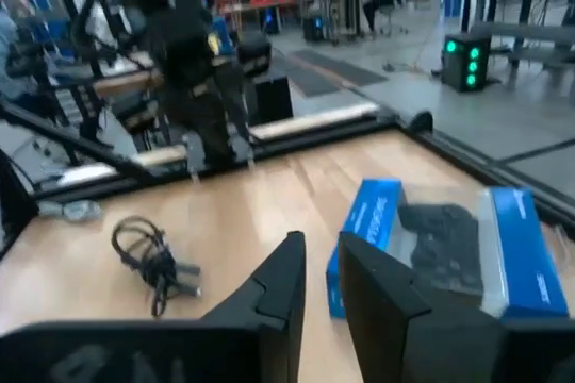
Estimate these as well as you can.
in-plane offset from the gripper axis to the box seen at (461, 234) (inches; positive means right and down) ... (6.4, 4.4)
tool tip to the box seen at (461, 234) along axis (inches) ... 8.8
